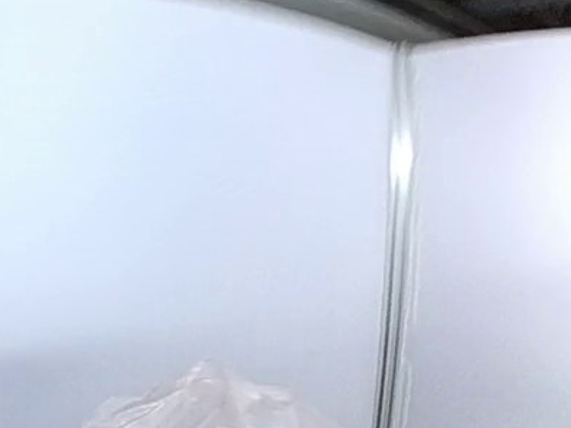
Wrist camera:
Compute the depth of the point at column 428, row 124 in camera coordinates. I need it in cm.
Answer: About 82.7 cm.
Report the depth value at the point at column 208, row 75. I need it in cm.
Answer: That's 63.2 cm.
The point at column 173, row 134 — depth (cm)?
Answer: 60.5 cm from the camera.
